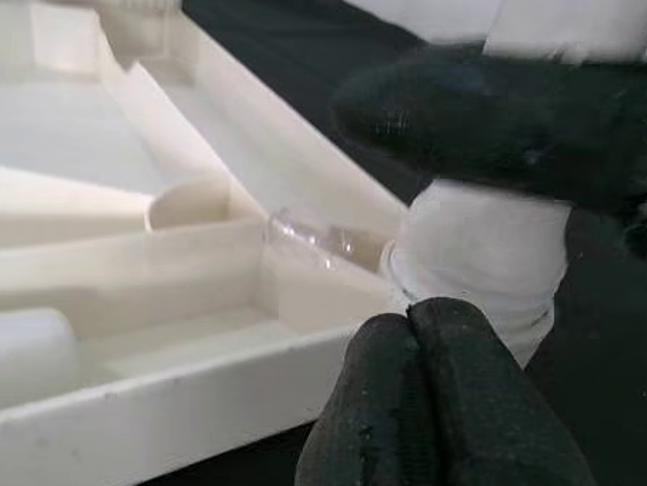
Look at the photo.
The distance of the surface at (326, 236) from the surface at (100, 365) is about 8 centimetres.
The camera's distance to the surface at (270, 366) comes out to 15 centimetres.
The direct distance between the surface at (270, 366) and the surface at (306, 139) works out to 15 centimetres.
